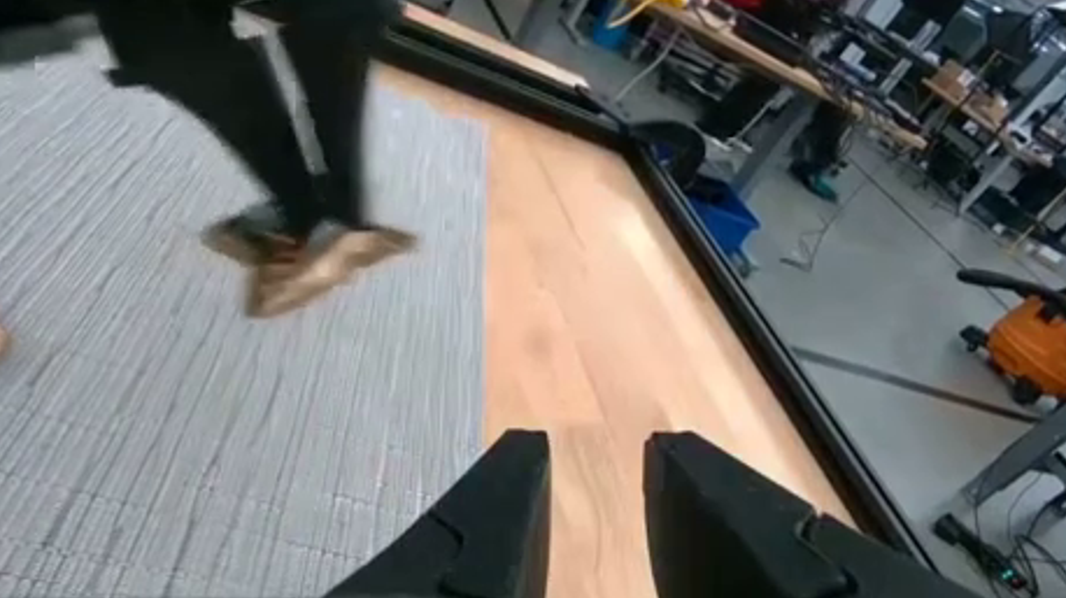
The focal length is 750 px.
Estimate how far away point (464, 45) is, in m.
0.673
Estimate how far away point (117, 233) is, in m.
0.320
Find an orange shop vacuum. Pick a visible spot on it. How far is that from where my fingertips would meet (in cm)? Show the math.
Where the fingertips would meet: at (597, 444), depth: about 10.9 cm
Orange shop vacuum: at (1060, 338), depth: about 331.3 cm
Forward = object depth - fingertip depth = 331.3 - 10.9 = 320.4 cm
Right of the fingertips: about 238.7 cm
Down from the fingertips: about 8.0 cm
Distance = sqrt(forward^2 + right^2 + down^2) = sqrt(320.4^2 + 238.7^2 + 8.0^2) = 399.6 cm
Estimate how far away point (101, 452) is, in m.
0.243
